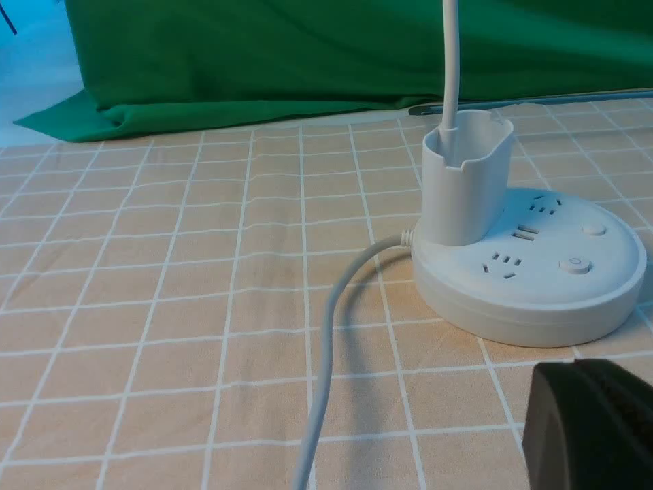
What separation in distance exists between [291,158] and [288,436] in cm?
29.7

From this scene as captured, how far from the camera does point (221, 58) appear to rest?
0.601 m

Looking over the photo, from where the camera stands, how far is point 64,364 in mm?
348

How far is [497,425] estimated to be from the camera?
29.4 centimetres

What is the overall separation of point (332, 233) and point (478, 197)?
0.405 feet

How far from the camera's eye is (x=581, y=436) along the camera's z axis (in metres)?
0.092

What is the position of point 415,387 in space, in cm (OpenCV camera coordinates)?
(4.6, 7.4, 31.7)

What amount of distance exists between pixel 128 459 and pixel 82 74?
0.438 m

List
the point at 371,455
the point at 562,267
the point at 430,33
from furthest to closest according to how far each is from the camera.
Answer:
the point at 430,33, the point at 562,267, the point at 371,455

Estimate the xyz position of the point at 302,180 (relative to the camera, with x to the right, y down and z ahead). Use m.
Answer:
(-0.020, -0.053, 0.507)

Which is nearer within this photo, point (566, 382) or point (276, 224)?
point (566, 382)

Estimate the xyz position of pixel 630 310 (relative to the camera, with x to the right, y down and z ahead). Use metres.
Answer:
(0.170, 0.037, 0.341)

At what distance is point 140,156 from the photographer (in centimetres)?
56.4

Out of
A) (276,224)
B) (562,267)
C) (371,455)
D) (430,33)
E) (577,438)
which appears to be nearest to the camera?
(577,438)

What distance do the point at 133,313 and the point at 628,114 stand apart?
0.469m

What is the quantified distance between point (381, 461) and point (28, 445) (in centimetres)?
17.1

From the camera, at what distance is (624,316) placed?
1.105 feet

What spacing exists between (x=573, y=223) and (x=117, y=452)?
0.286 metres

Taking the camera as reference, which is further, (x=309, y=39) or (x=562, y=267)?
(x=309, y=39)

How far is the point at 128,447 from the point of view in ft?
0.977

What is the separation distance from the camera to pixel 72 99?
2.243 feet

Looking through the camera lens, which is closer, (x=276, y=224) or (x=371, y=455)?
(x=371, y=455)

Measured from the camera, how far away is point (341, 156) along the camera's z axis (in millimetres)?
538
